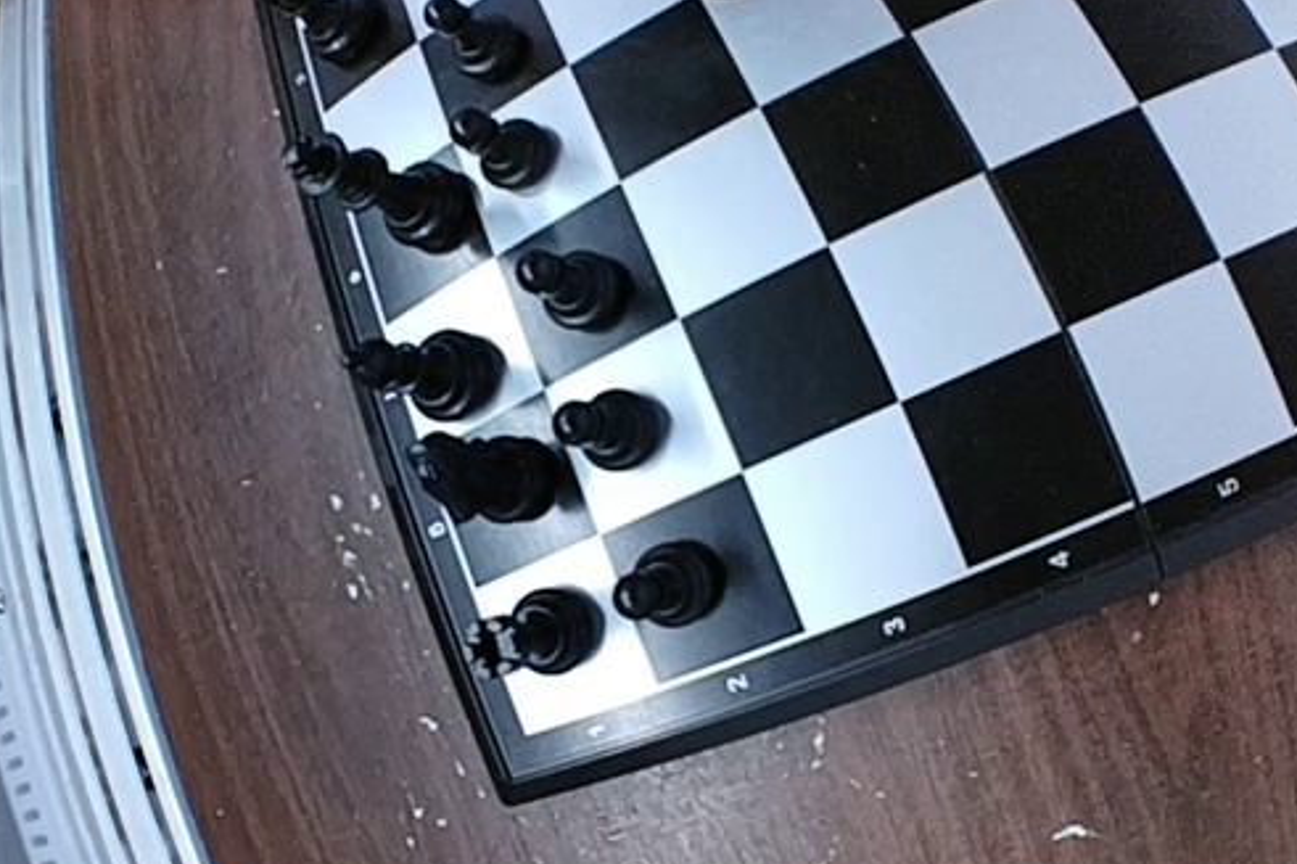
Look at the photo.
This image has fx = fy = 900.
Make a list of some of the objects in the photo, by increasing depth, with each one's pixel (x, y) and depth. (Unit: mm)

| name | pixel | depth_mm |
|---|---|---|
| black chess piece | [672, 585] | 163 |
| black chess piece | [577, 289] | 166 |
| black chess piece | [619, 429] | 166 |
| black chess piece | [497, 479] | 170 |
| black chess piece | [553, 630] | 172 |
| black chess piece | [516, 154] | 173 |
| black chess piece | [455, 373] | 177 |
| black chess piece | [429, 204] | 179 |

